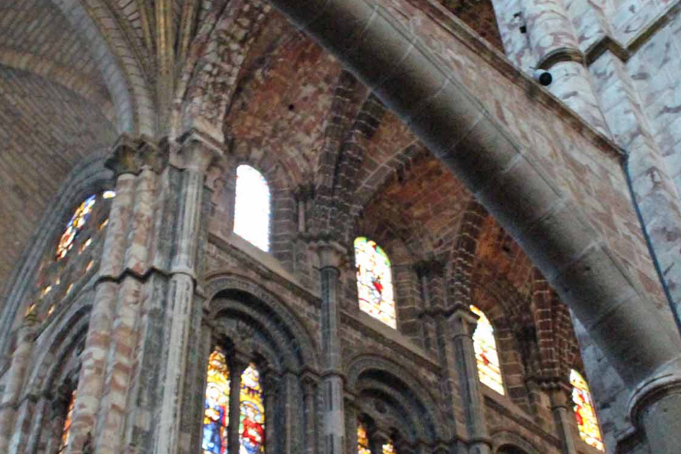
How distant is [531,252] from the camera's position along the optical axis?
496cm

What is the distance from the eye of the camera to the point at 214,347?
443 inches

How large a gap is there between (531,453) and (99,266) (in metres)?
5.73

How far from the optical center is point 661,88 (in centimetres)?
608

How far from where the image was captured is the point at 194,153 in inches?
476

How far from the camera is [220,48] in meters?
13.1

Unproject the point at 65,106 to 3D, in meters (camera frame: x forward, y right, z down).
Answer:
(14.00, -3.51, -1.53)

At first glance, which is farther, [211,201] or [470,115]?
[211,201]

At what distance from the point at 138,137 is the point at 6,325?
3587 mm

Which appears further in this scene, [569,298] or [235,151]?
[235,151]

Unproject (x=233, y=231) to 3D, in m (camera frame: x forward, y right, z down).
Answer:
(12.63, -1.23, 0.06)

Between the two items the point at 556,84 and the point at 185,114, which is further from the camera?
the point at 185,114

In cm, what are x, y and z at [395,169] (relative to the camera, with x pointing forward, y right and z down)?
(1478, 75, -77)

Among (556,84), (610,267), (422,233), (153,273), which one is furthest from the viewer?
(422,233)

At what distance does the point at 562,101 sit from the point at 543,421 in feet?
29.8

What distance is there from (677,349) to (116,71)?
9.32 meters

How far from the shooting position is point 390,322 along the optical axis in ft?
45.3

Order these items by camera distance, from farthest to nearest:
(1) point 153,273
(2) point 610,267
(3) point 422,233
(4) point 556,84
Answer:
(3) point 422,233 > (1) point 153,273 > (4) point 556,84 > (2) point 610,267

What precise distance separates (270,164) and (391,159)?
1727 mm

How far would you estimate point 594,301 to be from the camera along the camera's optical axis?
475 centimetres

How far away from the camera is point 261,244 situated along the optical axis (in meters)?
13.0

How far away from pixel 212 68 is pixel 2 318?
4396 mm

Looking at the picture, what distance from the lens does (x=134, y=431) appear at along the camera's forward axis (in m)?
9.18
